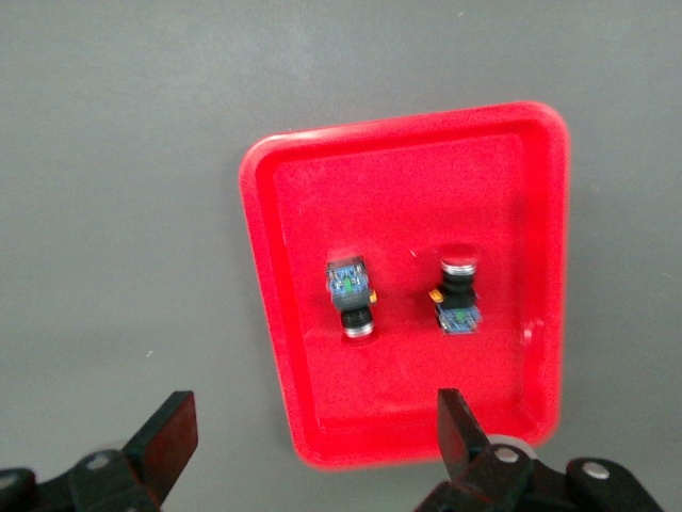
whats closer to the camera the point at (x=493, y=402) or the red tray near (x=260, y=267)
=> The red tray near (x=260, y=267), by the look of it.
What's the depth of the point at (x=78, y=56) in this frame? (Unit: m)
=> Approximately 0.32 m.
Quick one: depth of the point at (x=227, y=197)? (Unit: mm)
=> I'd say 360 mm.
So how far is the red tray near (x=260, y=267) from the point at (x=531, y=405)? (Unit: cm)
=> My estimate is 31 cm.
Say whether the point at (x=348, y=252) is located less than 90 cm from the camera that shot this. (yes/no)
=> Yes
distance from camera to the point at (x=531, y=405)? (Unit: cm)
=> That's 42 cm.
